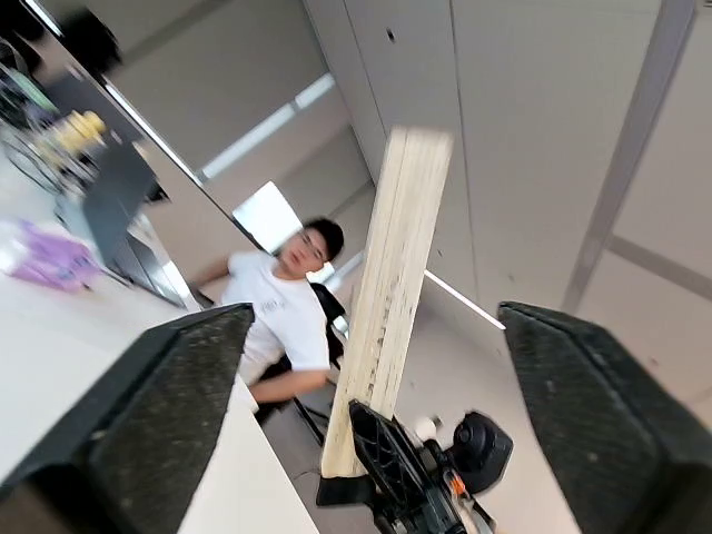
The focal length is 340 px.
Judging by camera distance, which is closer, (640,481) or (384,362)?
(640,481)

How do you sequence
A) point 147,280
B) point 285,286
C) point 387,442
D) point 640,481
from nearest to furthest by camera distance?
point 640,481, point 387,442, point 147,280, point 285,286

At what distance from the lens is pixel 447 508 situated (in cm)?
21.4

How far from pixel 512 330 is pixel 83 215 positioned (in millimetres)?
1076

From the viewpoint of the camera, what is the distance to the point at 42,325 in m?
0.45

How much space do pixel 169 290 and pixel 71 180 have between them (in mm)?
425

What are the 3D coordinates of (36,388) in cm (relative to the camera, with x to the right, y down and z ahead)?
(-36.3, 10.9, 36.7)

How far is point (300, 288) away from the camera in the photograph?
128.9 centimetres

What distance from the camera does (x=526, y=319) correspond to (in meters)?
0.08

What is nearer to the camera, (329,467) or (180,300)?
(329,467)

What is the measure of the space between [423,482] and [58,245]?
60.5 centimetres

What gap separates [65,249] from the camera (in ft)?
1.68

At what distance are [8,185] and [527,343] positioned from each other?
95.1cm

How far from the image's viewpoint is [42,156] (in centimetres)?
88.6

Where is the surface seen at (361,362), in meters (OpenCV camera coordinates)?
(-0.005, 0.050, 0.230)

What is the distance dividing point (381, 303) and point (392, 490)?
12.1 centimetres

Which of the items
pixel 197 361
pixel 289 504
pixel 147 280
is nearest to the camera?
pixel 197 361

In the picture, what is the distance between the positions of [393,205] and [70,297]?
0.60 meters

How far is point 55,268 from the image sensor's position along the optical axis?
0.50 m

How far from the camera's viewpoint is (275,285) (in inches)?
50.18

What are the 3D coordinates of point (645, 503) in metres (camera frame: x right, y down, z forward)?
(0.039, 0.031, 0.047)

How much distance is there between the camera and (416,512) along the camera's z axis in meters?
0.22

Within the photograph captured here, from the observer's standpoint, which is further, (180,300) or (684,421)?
(180,300)
